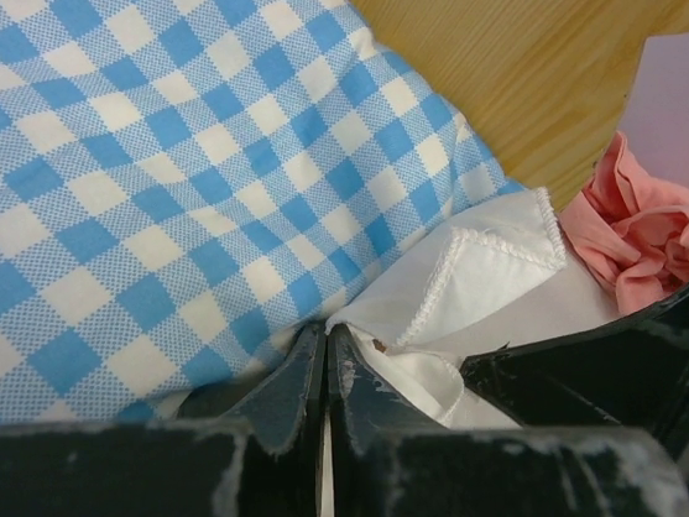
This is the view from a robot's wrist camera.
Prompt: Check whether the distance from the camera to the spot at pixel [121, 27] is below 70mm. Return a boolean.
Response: False

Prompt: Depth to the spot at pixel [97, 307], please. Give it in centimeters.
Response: ~9.3cm.

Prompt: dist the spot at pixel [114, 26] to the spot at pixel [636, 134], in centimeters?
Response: ~56.5cm.

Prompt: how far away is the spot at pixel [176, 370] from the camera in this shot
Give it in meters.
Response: ~0.096m.

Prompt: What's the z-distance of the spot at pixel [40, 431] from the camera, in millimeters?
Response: ~33mm.

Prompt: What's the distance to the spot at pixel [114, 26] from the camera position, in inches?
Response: ~5.2in.

